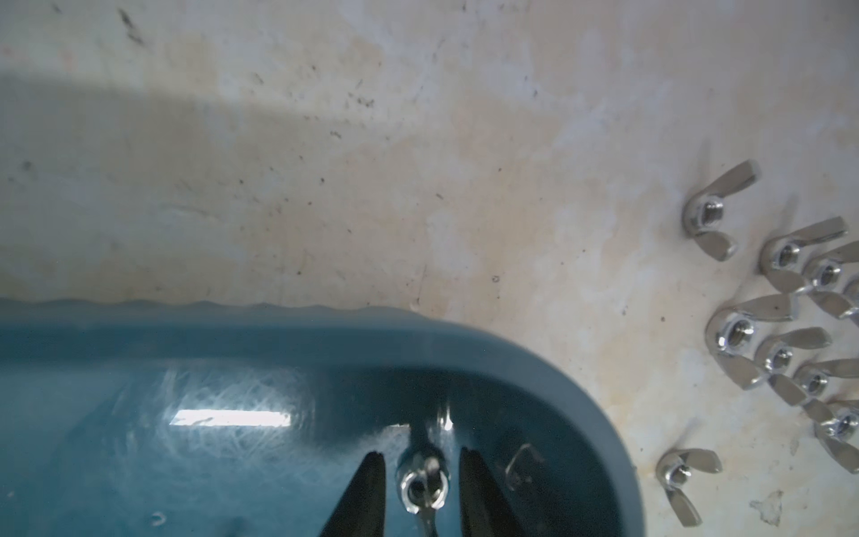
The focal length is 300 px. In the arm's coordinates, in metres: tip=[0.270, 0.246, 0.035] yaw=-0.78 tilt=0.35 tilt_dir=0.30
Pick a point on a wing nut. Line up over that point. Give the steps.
Wing nut: pixel (423, 486)
Going straight down, the gripper lands at: (430, 419)
Gap right in the image ≈ -0.004 m
Gap up in the image ≈ -0.020 m
Image right, in the arm's axes = (cos(yaw), sin(yaw)) = (cos(-0.78), sin(-0.78)) = (0.711, -0.703)
Image up, in the arm's axes = (-sin(yaw), cos(yaw)) = (0.703, 0.711)
Move = gap right × image right + gap up × image up = -0.004 × (0.711, -0.703) + (-0.020) × (0.703, 0.711) = (-0.017, -0.011) m
Target = tip + move = (0.270, 0.246) + (-0.017, -0.011) = (0.253, 0.235) m
Distance to move = √((-0.017)² + (-0.011)²) = 0.02025 m
Lined up to begin with (within 0.02 m)? 0.02025 ≥ 0.02, so no
